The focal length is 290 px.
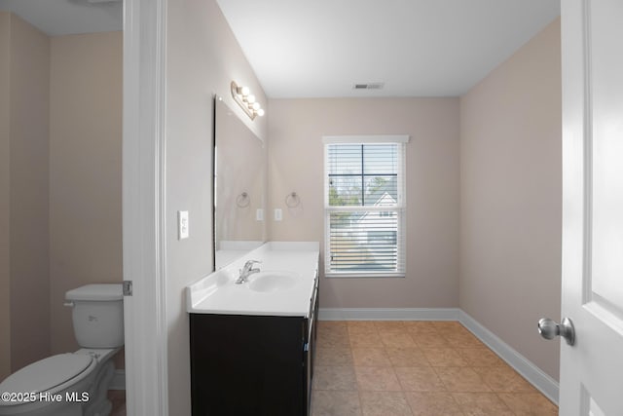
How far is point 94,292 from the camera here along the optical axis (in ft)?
6.07

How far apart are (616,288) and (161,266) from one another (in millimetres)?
1309

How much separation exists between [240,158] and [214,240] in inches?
30.1

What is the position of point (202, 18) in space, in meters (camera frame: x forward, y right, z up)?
(1.55, -0.59, 1.03)

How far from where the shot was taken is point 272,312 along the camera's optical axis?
4.39 ft

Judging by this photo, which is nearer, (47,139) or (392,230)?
(47,139)

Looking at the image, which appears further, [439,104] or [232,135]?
[439,104]

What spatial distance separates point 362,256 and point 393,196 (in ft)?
2.58

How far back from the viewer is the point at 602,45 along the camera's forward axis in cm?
58

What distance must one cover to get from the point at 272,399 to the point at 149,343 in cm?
62

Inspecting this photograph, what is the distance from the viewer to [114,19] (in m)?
1.90

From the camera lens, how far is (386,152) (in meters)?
3.30

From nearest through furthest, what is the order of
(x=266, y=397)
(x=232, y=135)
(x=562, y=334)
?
1. (x=562, y=334)
2. (x=266, y=397)
3. (x=232, y=135)

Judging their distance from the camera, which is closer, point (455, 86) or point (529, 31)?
point (529, 31)

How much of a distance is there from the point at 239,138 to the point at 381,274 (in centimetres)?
218

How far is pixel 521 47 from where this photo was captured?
7.42 feet

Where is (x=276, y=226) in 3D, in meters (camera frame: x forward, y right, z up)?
(3.26, -0.39, -0.21)

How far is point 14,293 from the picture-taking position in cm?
183

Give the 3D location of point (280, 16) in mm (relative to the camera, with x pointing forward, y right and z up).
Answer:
(1863, -200, 1248)

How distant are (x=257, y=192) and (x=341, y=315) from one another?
5.54 ft

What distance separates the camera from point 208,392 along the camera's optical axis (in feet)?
4.49

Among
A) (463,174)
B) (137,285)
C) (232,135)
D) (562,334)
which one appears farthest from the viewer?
(463,174)

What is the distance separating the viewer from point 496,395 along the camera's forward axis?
6.59 feet
